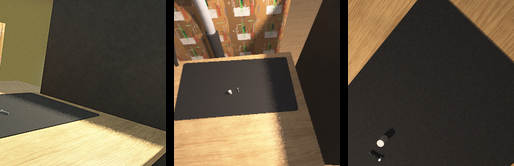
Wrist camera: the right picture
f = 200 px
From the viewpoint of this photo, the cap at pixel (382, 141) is 41.6 cm away.
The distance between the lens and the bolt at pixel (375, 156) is 44.6 cm.
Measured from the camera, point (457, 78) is 40.5 cm away.
